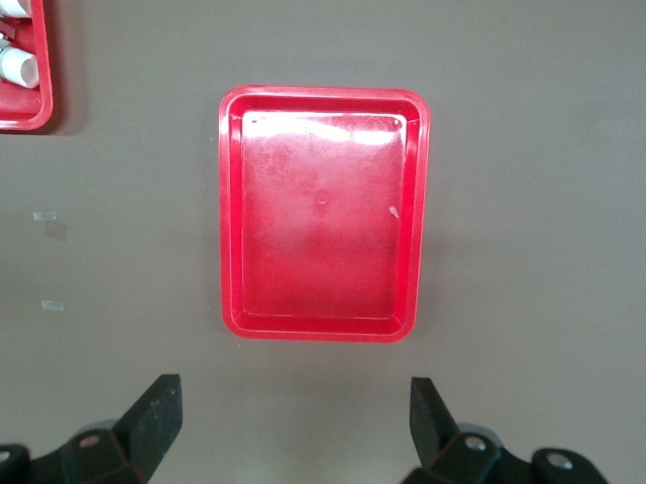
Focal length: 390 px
What translation, sideways and vertical only, points the jaws at the red tray at <230, 202>? I need it in cm. 10.9 cm left / 7.3 cm up
How far forward is the red tray at <230, 202>, measured from the fingertips along where the gripper points? I need it in cm. around 35.4 cm
